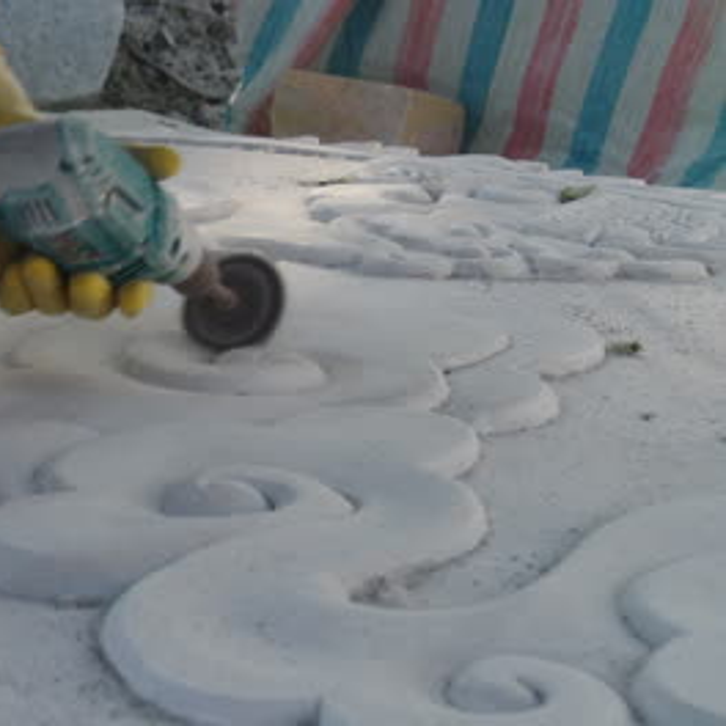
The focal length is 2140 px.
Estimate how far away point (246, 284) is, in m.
1.478
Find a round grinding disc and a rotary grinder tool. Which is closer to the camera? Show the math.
Round grinding disc: pixel (246, 312), depth ≈ 148.3 cm
Rotary grinder tool: pixel (116, 226), depth ≈ 131.0 cm
Depths: 131.0 < 148.3
Closer: rotary grinder tool
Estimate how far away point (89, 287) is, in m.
1.349
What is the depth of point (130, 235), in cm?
131.8
